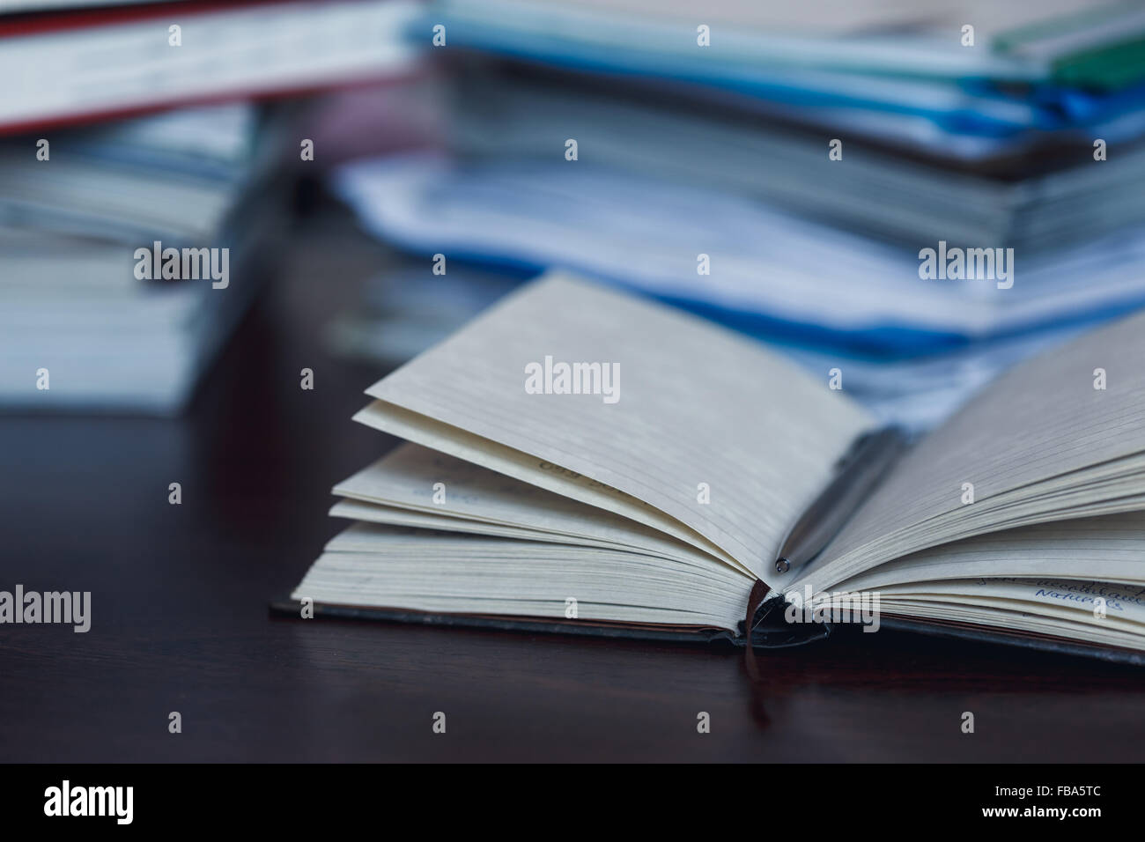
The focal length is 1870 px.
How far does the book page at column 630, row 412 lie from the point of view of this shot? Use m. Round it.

0.57 metres.

